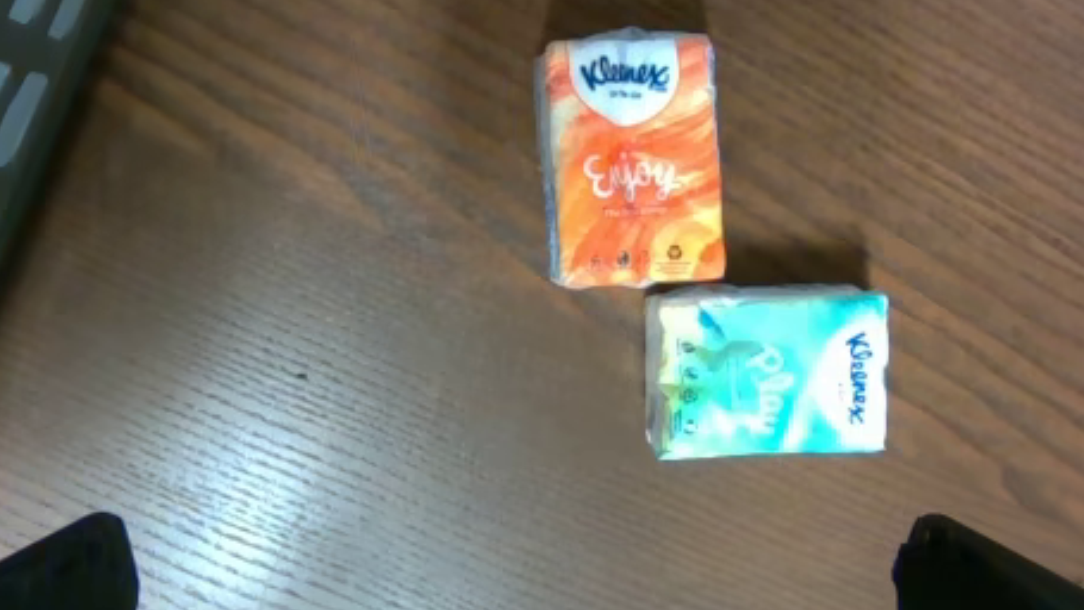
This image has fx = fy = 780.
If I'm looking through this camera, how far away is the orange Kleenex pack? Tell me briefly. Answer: Close to 22.9 cm.
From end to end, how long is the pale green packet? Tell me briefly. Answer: 7.3 cm end to end.
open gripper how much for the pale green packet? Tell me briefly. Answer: About 5.1 cm, judging by the image.
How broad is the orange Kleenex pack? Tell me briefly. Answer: Somewhere near 5.3 cm.
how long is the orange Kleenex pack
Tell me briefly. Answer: About 7.5 cm.
